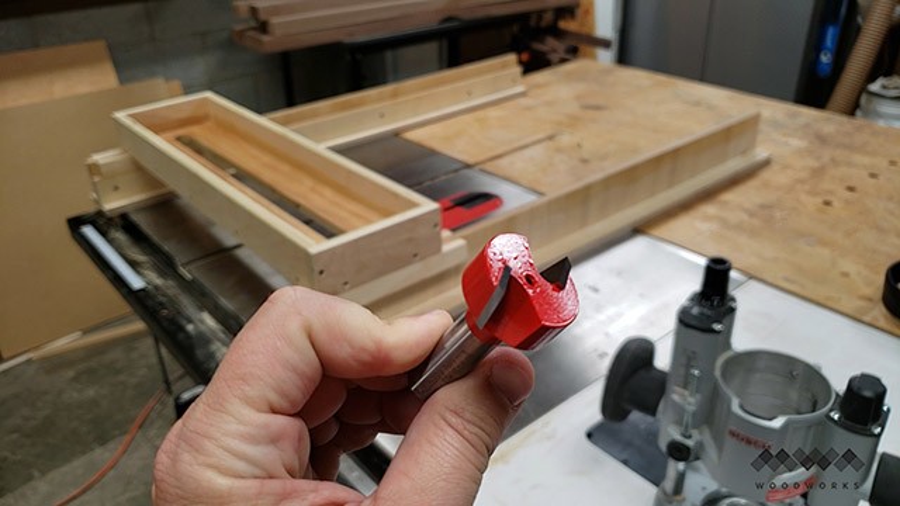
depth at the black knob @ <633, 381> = 762 millimeters
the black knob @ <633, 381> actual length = 64 millimeters
